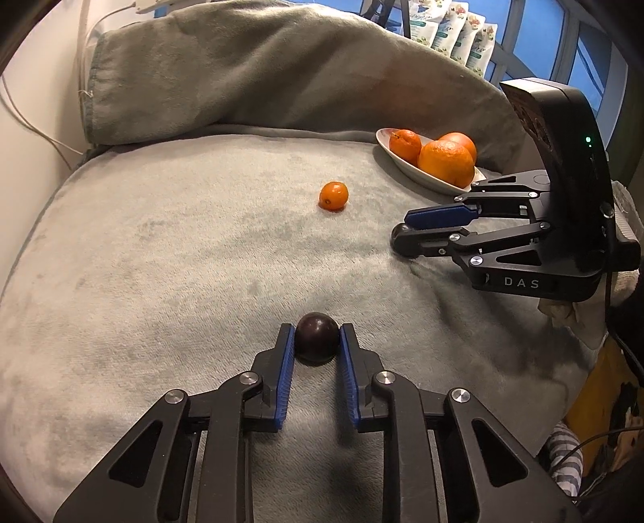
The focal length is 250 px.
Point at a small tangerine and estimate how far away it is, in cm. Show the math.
Location: (333, 196)
Opposite edges: (319, 193), (347, 200)
Size in pixels = √((347 - 319)² + (200 - 193)²) = 29 px
Actual size ≈ 2.4 cm
Distance from the camera = focal length · actual size / size in pixels = 250 · 2.4 / 29 = 20.7 cm
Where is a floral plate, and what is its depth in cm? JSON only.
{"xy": [407, 169], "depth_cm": 26.1}
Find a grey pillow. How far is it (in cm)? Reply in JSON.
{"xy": [242, 73], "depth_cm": 22.1}
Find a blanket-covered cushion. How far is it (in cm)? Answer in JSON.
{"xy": [161, 262], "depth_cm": 13.9}
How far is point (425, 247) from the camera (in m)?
0.152
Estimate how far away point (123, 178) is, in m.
0.193
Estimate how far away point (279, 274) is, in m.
0.151
